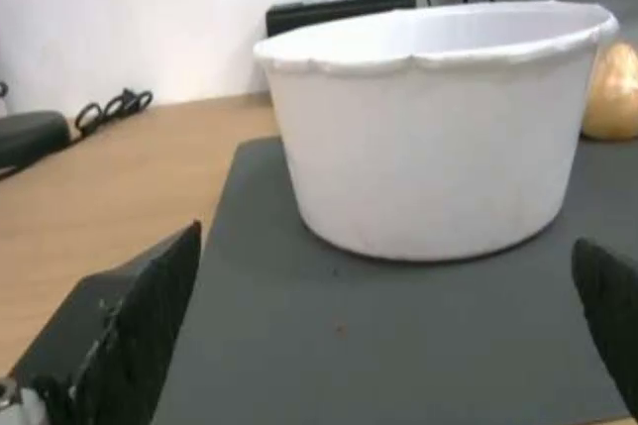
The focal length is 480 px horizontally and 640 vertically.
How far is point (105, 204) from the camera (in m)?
0.445
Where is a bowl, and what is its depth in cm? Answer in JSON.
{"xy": [436, 133], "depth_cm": 25.6}
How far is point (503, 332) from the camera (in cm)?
24.2
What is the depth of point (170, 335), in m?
0.114
